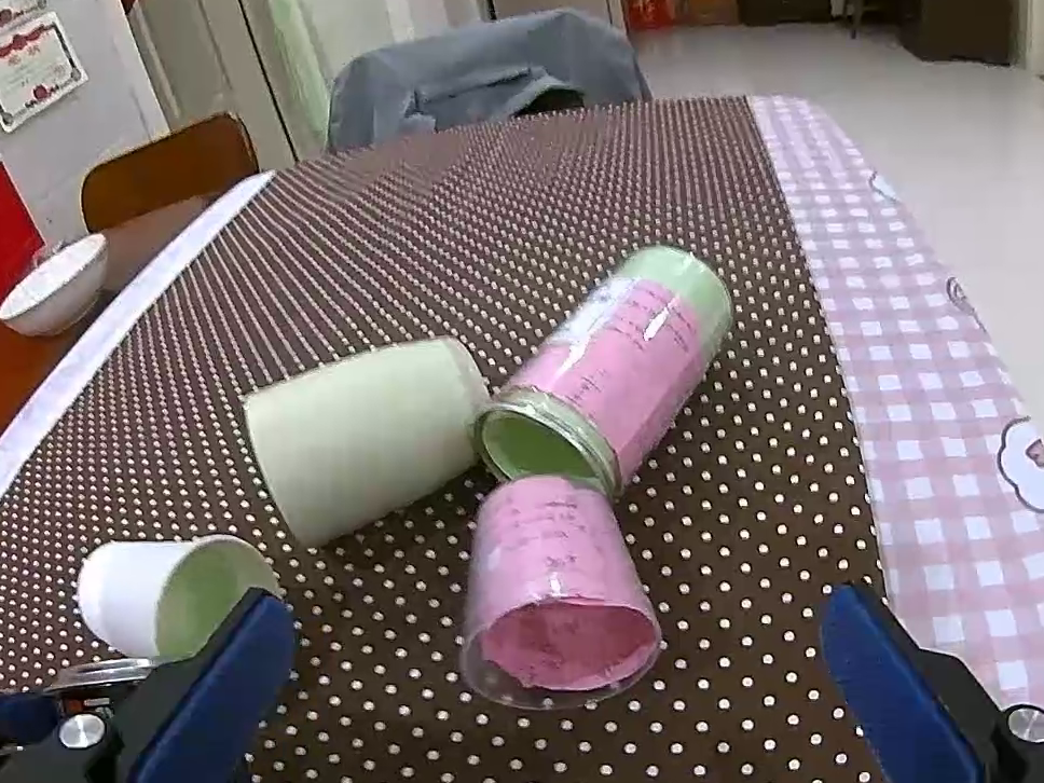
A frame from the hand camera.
Q: In the real world, how wide is the pink cup at (561, 547)? No need to be exact.
A: The width across the pink cup at (561, 547) works out to 59 mm.
Q: Say the depth of the pink cup at (561, 547). No need to be exact.
A: The photo places the pink cup at (561, 547) at a depth of 212 mm.
Q: Estimate depth: the pink checked strip at (974, 522). No need to be exact.
A: The pink checked strip at (974, 522) lies at roughly 247 mm from the camera.
